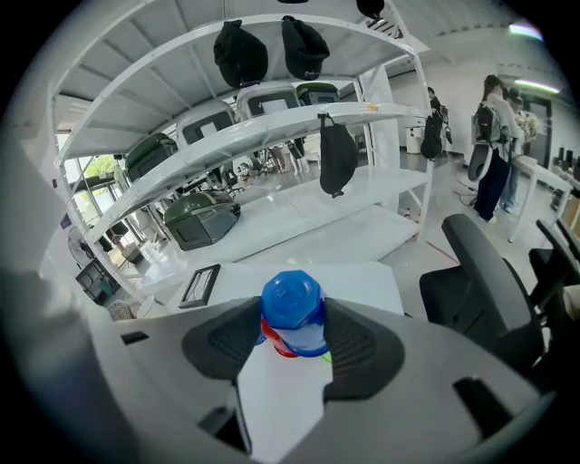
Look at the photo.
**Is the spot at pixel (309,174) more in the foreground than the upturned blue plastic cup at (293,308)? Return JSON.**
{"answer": false}

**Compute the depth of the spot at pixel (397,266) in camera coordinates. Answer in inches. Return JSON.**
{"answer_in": 33.2}

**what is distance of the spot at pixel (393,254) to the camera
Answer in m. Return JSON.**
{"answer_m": 0.936}

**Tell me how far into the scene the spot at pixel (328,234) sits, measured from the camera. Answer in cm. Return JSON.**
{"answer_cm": 114.6}

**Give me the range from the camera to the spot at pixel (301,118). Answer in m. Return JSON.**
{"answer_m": 0.364}

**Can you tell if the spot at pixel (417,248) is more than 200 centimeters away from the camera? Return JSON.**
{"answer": false}

